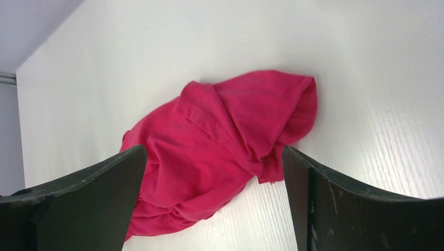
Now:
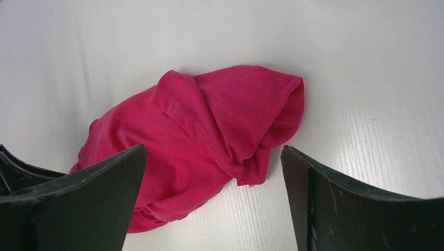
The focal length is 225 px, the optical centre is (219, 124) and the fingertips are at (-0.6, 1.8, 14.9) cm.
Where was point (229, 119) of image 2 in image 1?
[246, 120]
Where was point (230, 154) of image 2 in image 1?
[249, 152]
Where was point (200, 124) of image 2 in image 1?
[220, 127]
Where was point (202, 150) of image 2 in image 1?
[223, 151]
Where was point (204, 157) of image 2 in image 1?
[226, 158]
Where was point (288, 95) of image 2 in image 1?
[300, 94]
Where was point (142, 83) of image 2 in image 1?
[167, 95]
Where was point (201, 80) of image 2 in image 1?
[220, 88]
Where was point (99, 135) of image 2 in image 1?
[131, 144]
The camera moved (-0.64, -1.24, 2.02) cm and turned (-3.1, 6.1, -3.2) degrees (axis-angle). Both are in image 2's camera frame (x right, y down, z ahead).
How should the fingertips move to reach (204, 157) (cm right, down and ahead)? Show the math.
In image 1: (226, 158)
Lens distortion: small
Without the rotation = (226, 158) rotated by (3.1, -6.1, 3.2) degrees = (200, 145)
Shift in y = 145 - 157 = -12 px
Pixels from centre = 145 - 124 = 21 px
Depth = (focal length * move down - pixels from centre * move ahead) / shift = (225 * (-1.24) - 21 * 2.02) / (-12) = (-279 - 42.42) / (-12) = -321.42 / (-12) = 26.8 cm
Right of the camera = (x - centre x) * depth / focal length = (204 - 219) * 26.8 / 225 = -1.8 cm
Down from the camera = (y - centre y) * depth / focal length = (157 - 124) * 26.8 / 225 = 3.9 cm
Offset = (right, down, depth) - fingertips = (-1.8, 3.9, 26.8) - (-0.6, 1.8, 14.9) = (-1.2, 2.1, 11.9) cm
If I closed now, would that point be between the fingertips? no
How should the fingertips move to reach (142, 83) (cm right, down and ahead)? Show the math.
In image 1: (167, 95)
Lens distortion: small
Without the rotation = (167, 95) rotated by (3.1, -6.1, 3.2) degrees = (143, 78)
Shift in y = 78 - 83 = -5 px, too small to triangulate
Depth ~ 34.5 cm
Right of the camera = (x - centre x) * depth / focal length = (142 - 219) * 34.5 / 225 = -11.8 cm
Down from the camera = (y - centre y) * depth / focal length = (83 - 124) * 34.5 / 225 = -6.3 cm
Offset = (right, down, depth) - fingertips = (-11.8, -6.3, 34.5) - (-0.6, 1.8, 14.9) = (-11.2, -8.1, 19.6) cm
If I closed now, would that point be between the fingertips? no
